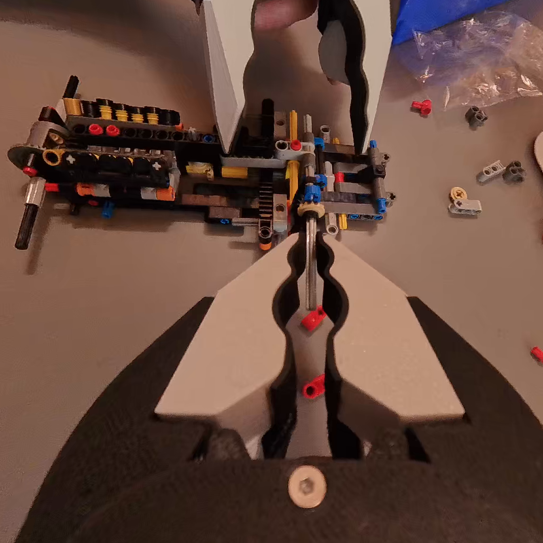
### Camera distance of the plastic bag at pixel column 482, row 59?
It's roughly 25.0 cm from the lens.

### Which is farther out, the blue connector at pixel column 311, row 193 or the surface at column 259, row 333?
Farther: the blue connector at pixel column 311, row 193

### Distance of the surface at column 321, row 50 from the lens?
Close to 21.0 cm.

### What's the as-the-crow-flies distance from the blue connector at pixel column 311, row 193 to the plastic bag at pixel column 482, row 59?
My estimate is 24.3 cm.

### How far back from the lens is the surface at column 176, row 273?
Depth: 19.0 cm.

